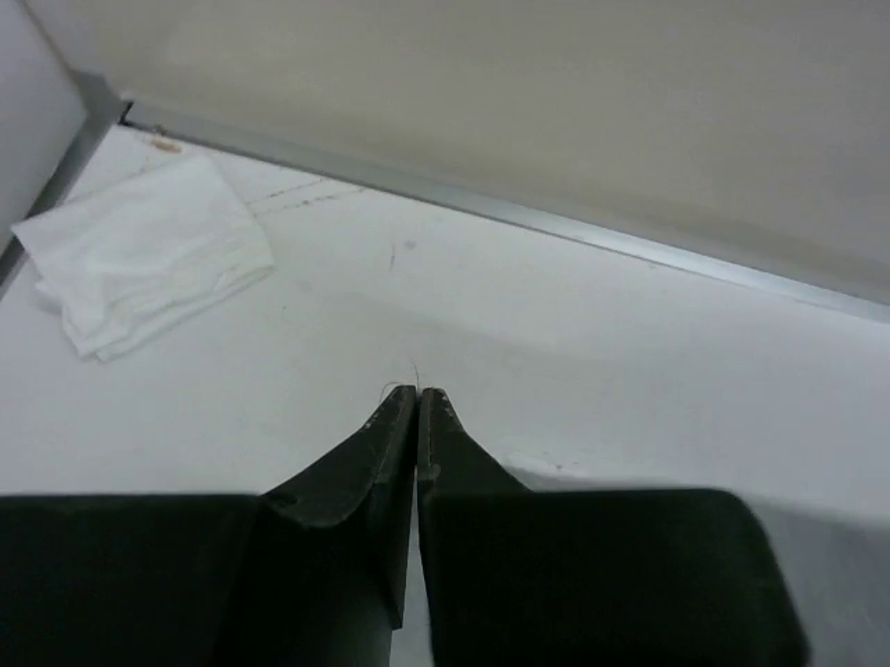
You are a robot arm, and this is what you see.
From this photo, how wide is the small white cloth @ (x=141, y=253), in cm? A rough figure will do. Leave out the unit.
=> 16
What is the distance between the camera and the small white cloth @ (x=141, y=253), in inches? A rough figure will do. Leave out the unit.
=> 17
